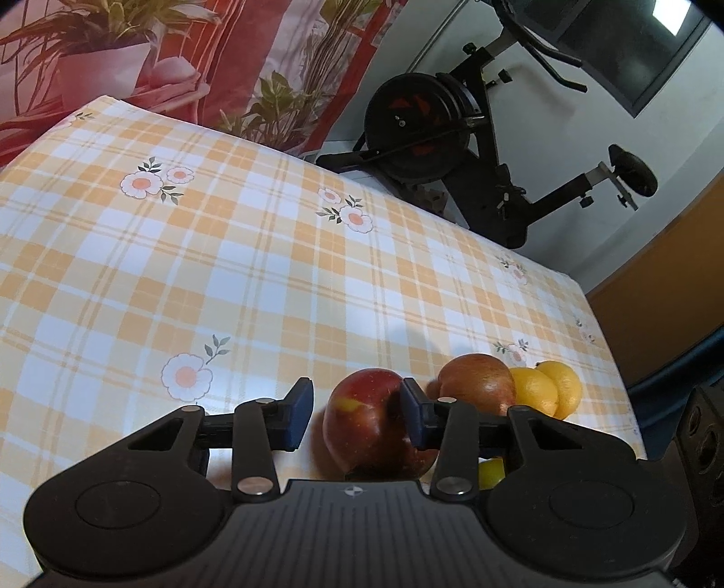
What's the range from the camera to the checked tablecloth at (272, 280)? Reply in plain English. In this image, the depth of the checked tablecloth at (272, 280) is roughly 24.8 cm.
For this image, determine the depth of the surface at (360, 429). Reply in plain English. The scene depth at the surface at (360, 429) is 14.6 cm.
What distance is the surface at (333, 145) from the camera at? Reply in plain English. The distance from the camera to the surface at (333, 145) is 141.8 cm.
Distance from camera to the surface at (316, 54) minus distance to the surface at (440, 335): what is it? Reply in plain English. In this image, the surface at (316, 54) is behind the surface at (440, 335) by roughly 28.6 cm.
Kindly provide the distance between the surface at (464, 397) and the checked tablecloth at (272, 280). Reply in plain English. The vector from the surface at (464, 397) to the checked tablecloth at (272, 280) has a length of 16.1 cm.
